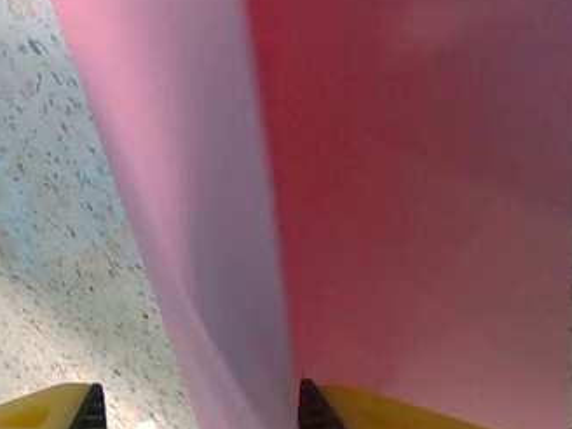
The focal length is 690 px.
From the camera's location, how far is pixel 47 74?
0.513 feet

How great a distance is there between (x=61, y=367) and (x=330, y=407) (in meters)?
0.211

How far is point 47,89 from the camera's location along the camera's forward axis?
0.526ft

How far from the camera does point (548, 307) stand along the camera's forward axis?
3.98 inches

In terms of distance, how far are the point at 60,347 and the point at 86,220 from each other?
0.093 meters

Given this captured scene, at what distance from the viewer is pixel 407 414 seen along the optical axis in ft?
0.269

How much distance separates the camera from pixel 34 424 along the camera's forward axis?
0.076 meters

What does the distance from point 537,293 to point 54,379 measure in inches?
9.19

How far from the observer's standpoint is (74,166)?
0.566 feet

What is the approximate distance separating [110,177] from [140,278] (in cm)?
3.3

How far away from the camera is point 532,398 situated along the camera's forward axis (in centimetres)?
11.2

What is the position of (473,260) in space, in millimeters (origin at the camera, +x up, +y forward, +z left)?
(-6, 102, -26)

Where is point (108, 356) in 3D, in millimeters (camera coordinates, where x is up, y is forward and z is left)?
(-48, 227, 59)

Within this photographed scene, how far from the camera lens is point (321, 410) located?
0.084m

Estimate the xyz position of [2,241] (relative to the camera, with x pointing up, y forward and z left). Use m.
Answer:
(-0.010, 0.239, 0.103)

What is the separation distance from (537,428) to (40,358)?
221mm

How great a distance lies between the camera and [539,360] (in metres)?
0.107

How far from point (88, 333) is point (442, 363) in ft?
0.477
